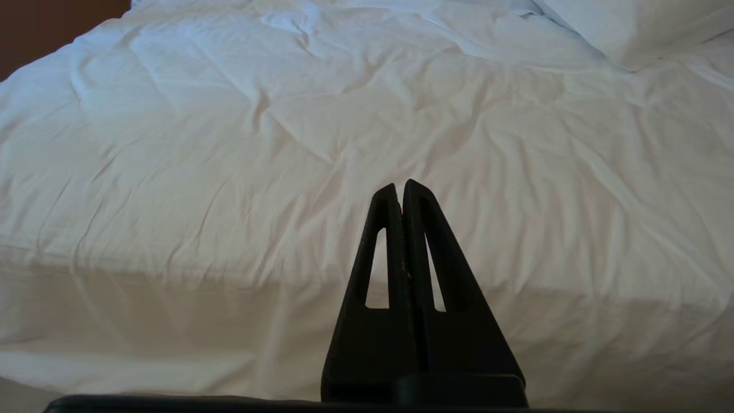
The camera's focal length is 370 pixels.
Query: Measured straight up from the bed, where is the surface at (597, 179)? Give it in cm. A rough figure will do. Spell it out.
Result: zero centimetres
